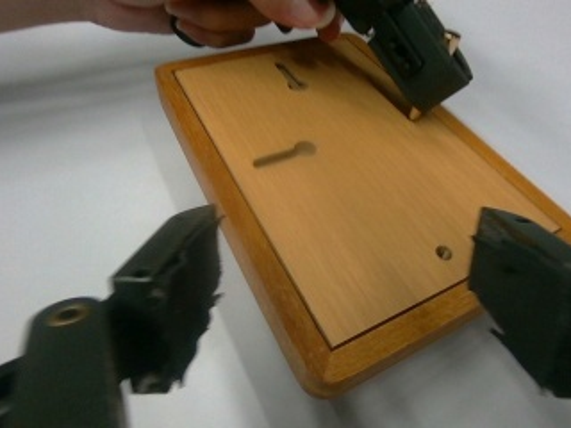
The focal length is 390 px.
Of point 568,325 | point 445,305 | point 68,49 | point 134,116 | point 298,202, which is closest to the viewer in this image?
point 568,325

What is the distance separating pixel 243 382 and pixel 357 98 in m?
0.139

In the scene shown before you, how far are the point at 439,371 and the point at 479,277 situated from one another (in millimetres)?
66

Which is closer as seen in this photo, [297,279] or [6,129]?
[297,279]

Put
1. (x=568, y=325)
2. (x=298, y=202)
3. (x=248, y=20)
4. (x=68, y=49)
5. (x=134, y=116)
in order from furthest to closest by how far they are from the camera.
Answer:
(x=68, y=49) → (x=134, y=116) → (x=248, y=20) → (x=298, y=202) → (x=568, y=325)

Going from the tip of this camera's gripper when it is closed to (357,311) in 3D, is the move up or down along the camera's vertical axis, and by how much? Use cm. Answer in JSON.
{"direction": "down", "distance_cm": 2.5}

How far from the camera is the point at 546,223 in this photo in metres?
0.142

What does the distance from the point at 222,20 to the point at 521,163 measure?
17.1 cm

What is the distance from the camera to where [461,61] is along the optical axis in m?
0.162

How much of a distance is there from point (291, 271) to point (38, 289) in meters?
0.115

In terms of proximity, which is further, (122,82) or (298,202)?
(122,82)

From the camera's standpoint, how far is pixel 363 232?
0.473 ft

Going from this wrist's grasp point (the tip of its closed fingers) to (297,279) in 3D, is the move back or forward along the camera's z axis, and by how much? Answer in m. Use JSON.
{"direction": "forward", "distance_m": 0.021}

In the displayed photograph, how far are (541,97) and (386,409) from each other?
0.194 meters

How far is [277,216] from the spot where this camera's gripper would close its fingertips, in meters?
0.042

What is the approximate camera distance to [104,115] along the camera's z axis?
238mm

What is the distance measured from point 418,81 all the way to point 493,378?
11.9 cm

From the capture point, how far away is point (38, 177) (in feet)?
0.693

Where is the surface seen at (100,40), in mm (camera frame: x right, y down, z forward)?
(-134, -127, 288)

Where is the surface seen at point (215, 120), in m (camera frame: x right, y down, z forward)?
(-0.032, -0.043, 0.181)

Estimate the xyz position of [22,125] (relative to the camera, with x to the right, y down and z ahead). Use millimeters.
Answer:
(-156, -53, 238)

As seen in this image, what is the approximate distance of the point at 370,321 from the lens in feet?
0.406

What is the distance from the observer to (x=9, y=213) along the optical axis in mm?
199

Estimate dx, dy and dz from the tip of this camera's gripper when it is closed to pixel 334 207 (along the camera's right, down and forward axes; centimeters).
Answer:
(0.4, -0.9, 4.0)

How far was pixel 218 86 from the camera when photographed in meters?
0.195

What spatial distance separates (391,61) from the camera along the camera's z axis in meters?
0.160

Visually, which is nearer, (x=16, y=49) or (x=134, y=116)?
(x=134, y=116)
